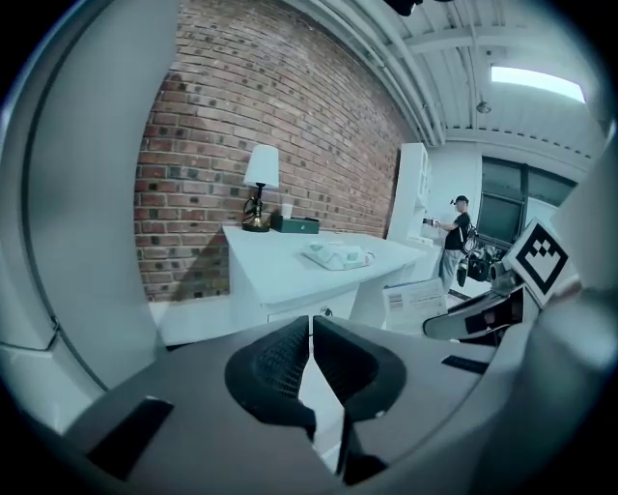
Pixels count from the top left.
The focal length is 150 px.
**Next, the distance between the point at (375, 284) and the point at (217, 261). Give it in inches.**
Straight line: 41.9 in.

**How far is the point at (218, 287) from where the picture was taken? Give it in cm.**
Depth: 74.7 cm.

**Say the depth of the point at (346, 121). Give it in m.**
Its depth is about 1.003 m.

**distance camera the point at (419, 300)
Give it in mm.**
Roughly 181 mm from the viewpoint.

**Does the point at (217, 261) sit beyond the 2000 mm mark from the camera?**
nope

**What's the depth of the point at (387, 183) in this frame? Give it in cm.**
The point at (387, 183) sits about 167.2 cm away.

